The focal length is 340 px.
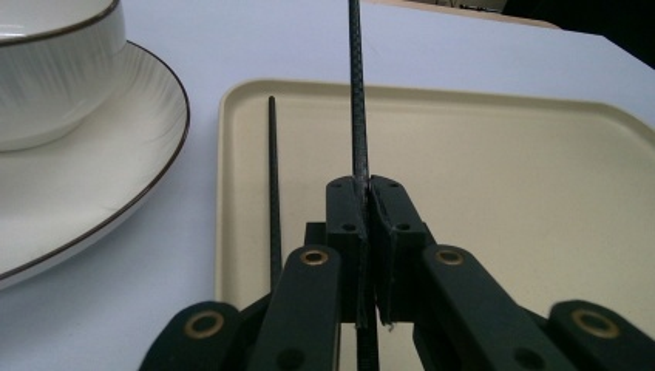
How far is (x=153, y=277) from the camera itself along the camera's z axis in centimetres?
14.0

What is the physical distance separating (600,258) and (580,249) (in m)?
0.01

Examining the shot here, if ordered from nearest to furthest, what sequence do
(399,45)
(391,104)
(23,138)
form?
(23,138), (391,104), (399,45)

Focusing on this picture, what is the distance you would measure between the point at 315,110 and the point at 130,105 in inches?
4.55

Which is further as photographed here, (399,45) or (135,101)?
(399,45)

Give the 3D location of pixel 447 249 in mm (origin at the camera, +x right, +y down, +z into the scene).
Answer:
(26, 14, 73)

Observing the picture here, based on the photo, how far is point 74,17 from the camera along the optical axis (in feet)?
0.58

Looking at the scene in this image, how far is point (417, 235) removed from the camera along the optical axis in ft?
0.24

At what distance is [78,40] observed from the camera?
12.8cm

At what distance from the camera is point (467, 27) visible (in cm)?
43.1

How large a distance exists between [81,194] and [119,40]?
0.07 meters

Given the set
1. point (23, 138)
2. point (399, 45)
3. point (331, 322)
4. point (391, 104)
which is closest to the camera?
point (331, 322)

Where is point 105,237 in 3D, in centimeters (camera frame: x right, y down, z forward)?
(-9.9, 2.3, 14.8)

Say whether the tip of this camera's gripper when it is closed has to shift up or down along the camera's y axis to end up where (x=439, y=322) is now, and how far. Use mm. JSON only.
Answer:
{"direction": "down", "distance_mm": 20}

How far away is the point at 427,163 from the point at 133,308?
0.18 metres

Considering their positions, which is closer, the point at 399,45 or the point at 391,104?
the point at 391,104

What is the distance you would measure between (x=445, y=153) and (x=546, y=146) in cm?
10.0

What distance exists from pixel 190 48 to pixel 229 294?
0.21 meters

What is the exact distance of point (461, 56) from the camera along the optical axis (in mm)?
362

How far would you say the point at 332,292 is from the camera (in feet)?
0.20

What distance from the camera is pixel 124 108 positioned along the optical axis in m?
0.19

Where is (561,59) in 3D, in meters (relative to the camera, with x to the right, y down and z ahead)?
(0.295, -0.159, 0.420)

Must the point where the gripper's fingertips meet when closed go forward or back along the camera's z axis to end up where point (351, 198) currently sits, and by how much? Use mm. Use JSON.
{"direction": "back", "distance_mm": 23}

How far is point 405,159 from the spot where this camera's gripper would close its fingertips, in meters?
0.12

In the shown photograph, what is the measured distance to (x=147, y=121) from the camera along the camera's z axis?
7.34 inches

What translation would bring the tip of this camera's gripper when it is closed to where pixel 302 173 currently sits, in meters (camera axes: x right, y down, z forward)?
(-0.025, -0.014, 0.082)

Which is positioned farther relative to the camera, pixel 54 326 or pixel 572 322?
pixel 54 326
